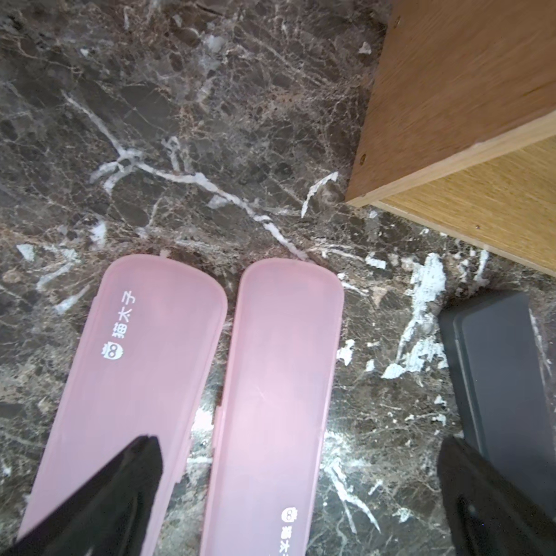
Distance from the fingertips to the pink case at 287,319: 11.4 centimeters.
